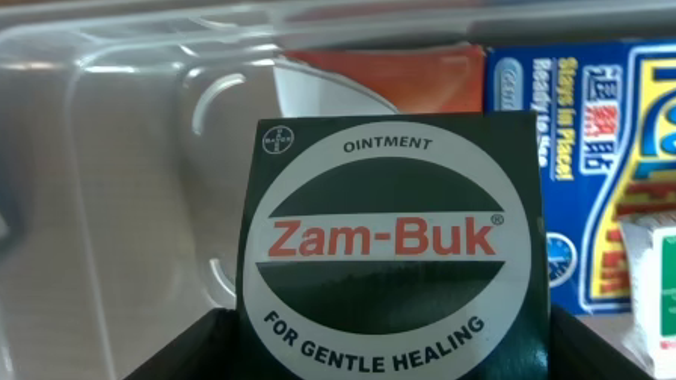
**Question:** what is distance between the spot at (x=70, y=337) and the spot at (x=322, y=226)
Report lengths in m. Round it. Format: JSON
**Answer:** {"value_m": 0.19}

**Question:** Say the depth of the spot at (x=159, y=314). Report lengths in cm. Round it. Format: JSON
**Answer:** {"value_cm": 23}

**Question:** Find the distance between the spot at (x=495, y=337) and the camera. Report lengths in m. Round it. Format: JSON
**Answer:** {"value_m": 0.08}

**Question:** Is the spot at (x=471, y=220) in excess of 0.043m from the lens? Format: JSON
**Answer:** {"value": true}

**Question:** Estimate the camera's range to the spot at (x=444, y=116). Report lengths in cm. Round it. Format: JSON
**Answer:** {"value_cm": 10}

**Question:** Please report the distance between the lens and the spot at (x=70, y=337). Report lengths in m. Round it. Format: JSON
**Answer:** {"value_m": 0.23}

